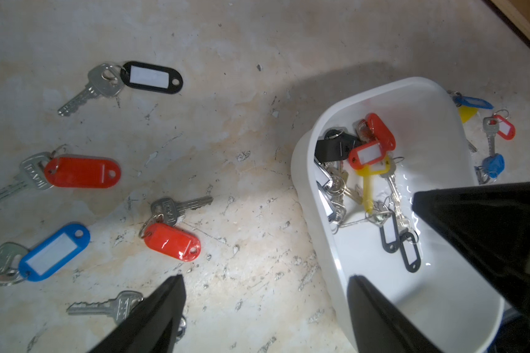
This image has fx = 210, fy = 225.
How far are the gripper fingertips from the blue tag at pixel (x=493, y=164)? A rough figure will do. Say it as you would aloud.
thirty-seven centimetres
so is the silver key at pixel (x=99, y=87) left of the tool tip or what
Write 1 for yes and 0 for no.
1
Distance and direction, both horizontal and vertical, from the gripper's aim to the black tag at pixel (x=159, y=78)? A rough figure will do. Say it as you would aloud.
ten centimetres left; seven centimetres up
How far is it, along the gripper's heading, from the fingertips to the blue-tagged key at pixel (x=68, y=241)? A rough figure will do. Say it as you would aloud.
six centimetres
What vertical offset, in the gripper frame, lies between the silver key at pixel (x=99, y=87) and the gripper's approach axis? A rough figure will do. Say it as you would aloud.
seven centimetres up
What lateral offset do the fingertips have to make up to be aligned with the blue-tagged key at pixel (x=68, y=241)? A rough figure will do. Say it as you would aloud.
sixteen centimetres left
